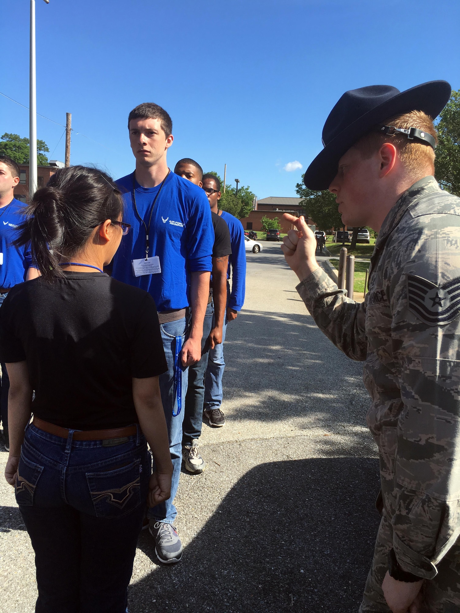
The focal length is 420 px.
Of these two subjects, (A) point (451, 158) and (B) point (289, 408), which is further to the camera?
(A) point (451, 158)

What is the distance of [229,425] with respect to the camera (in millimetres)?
4152

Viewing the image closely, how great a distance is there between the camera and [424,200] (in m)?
1.21

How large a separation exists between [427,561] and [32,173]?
47.9 ft

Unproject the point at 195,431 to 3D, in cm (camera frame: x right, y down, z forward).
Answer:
(-28, 104, 352)

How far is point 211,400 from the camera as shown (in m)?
4.29

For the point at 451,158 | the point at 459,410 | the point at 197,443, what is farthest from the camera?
the point at 451,158

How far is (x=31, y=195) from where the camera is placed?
1.54 m

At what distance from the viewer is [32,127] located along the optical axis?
14.8 m

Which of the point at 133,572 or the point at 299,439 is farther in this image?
the point at 299,439

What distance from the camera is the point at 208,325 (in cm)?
373

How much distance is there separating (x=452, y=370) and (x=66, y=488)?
1.22 m

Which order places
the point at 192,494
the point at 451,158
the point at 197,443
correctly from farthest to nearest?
the point at 451,158, the point at 197,443, the point at 192,494

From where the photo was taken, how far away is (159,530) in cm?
249

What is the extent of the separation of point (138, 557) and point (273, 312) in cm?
777

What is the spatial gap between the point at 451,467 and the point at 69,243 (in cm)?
133

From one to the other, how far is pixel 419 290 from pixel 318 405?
3.80 meters

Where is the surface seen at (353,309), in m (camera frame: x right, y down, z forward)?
(0.51, 0.01, 1.75)

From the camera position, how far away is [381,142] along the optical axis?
1.39 meters

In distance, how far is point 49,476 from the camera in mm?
1407

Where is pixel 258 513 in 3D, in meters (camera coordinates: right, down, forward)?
(0.19, 1.37, 2.80)

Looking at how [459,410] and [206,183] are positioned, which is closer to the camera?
[459,410]

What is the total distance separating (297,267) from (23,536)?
2.33 metres
